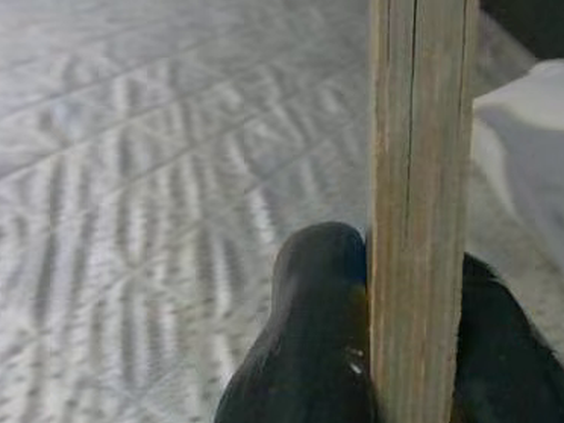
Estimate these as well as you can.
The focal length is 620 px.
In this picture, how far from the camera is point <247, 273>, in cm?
58.9 cm
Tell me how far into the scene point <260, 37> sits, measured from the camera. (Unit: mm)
1021 mm
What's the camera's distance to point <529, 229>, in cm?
67.1 cm
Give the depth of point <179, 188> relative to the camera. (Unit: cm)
68.1 cm
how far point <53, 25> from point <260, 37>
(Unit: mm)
307 mm
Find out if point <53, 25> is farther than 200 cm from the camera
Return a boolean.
false
